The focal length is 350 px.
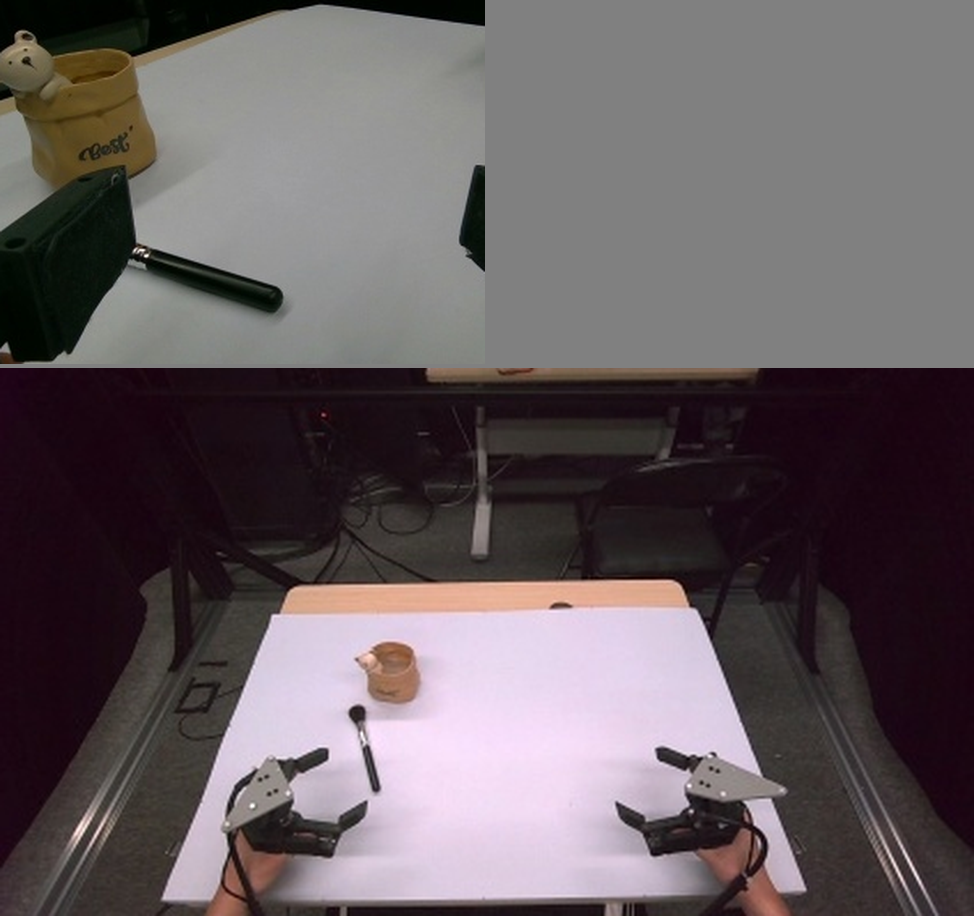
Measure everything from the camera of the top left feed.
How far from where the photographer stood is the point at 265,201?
0.230 meters

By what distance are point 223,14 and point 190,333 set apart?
1075mm

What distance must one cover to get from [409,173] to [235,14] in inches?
39.62

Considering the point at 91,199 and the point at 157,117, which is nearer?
the point at 91,199

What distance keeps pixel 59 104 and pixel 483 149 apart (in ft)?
0.977

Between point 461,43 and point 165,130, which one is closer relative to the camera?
point 165,130

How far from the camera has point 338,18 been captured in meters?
0.572

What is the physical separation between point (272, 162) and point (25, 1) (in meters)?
1.693

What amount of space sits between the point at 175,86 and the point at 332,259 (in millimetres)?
274

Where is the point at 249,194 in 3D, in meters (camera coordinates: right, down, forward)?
(0.005, 0.009, 0.236)

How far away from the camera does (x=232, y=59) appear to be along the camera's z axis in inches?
17.56

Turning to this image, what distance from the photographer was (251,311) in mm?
169

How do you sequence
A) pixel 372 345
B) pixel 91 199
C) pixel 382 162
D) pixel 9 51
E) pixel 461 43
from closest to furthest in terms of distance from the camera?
1. pixel 91 199
2. pixel 372 345
3. pixel 9 51
4. pixel 382 162
5. pixel 461 43

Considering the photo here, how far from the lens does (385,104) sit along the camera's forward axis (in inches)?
12.75

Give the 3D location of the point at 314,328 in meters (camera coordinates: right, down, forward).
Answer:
(0.033, 0.067, 0.158)

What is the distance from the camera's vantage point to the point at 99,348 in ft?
0.531

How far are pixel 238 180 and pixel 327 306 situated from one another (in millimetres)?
112

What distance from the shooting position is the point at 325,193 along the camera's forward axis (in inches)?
9.10

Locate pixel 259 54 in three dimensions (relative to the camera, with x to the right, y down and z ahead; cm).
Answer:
(2.3, -16.6, 45.5)

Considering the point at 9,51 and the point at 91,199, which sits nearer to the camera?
the point at 91,199

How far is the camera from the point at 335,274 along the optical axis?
180 millimetres

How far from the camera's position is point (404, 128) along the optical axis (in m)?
0.287

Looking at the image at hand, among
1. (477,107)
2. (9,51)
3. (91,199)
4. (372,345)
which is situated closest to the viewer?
(91,199)
